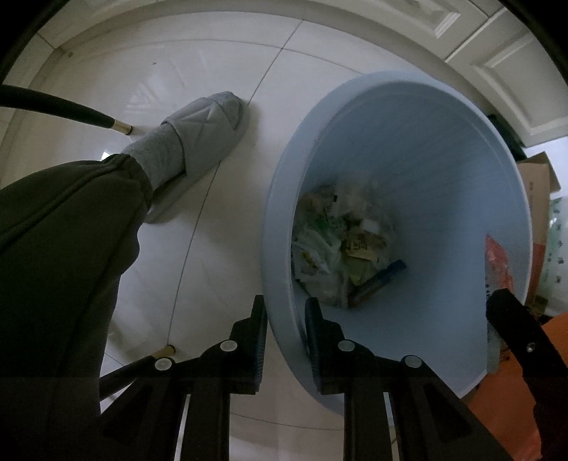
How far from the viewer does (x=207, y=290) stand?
261mm

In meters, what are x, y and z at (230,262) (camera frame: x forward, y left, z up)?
(0.263, 0.064, -0.022)

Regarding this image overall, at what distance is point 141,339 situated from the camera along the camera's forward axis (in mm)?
256

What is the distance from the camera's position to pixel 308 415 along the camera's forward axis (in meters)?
0.262

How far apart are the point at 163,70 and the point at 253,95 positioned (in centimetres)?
17.6

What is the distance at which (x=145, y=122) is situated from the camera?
25.2 centimetres

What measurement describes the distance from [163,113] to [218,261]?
22.9 centimetres

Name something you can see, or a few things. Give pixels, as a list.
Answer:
- red wrapper (499,262)
- black table leg (60,106)
- dark trouser leg (60,248)
- grey slipper (202,142)
- light blue trash bin (444,160)

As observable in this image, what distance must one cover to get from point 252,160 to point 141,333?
28.2 centimetres

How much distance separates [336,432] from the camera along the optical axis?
27.0cm

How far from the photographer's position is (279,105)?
0.853 ft

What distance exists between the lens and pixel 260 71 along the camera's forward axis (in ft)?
0.838

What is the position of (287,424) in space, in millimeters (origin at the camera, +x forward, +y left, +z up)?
(264, -3, -273)

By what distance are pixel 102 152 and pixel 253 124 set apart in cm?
24.8

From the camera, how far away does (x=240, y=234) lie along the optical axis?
0.264 meters
